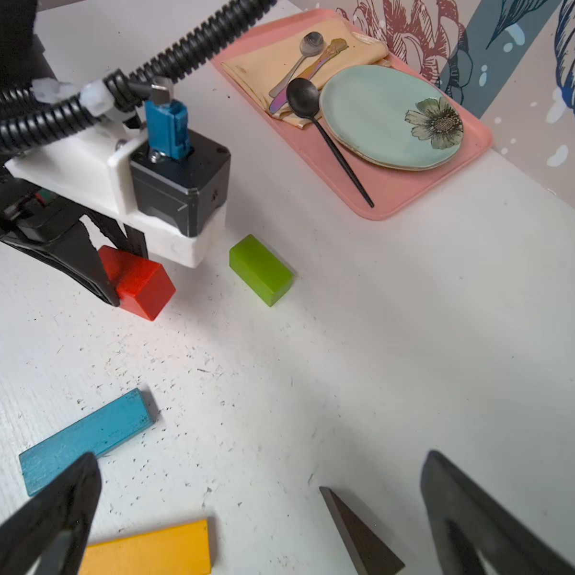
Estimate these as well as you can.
Input: Where's the red wooden brick located at (137, 281) relative to the claw, left or right? Reply in plain English.
Output: My answer: left.
Input: Report fingertip-to-green wooden brick located at (259, 268) range. Reply in plain English.
Output: Something like 221 mm.
Input: What's the remaining forward stroke to the red wooden brick located at (137, 281)? Reply in plain English.
Output: 132 mm.
